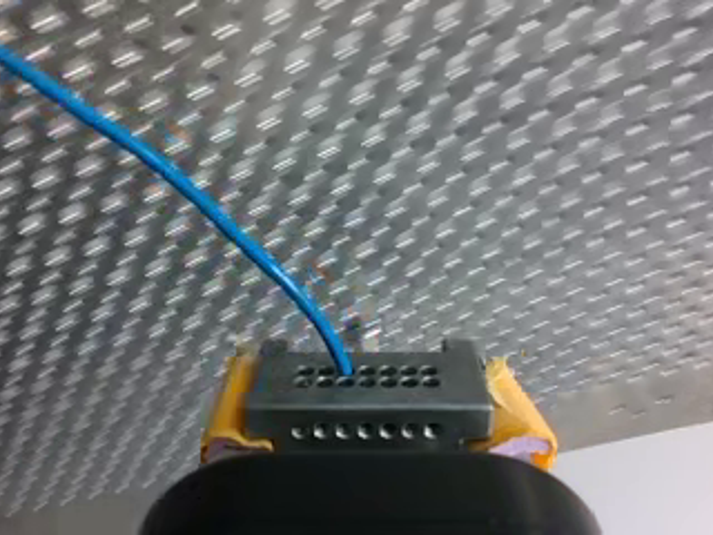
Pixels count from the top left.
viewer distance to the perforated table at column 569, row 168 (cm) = 30
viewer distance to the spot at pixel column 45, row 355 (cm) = 36
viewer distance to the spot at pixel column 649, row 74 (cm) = 28
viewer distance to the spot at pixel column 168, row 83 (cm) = 26
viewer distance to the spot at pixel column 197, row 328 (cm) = 35
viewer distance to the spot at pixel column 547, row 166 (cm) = 30
